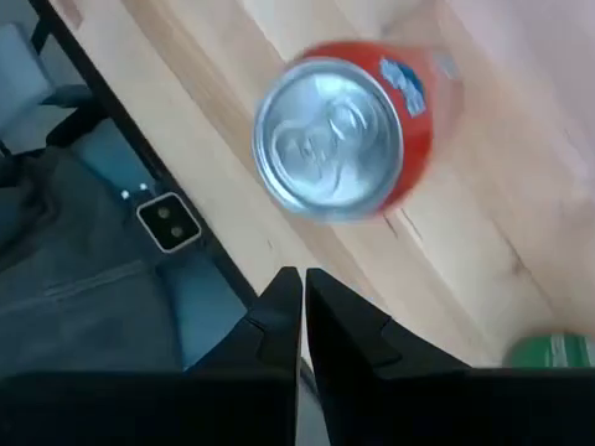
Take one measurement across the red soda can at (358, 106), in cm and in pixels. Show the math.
True size ≈ 5.7 cm
Endpoints: (358, 40), (358, 218)
Apparent size = 218 - 40 = 178 px
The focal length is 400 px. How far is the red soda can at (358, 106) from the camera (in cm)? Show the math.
Distance from the camera = focal length * true size / apparent size = 400 * 5.7 / 178 = 12.8 cm
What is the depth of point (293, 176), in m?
0.137
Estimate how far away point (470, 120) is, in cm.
21.4
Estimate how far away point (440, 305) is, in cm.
25.8
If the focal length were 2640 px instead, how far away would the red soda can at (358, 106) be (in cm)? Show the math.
Distance from the camera = focal length * true size / apparent size = 2640 * 5.7 / 178 = 84.5 cm
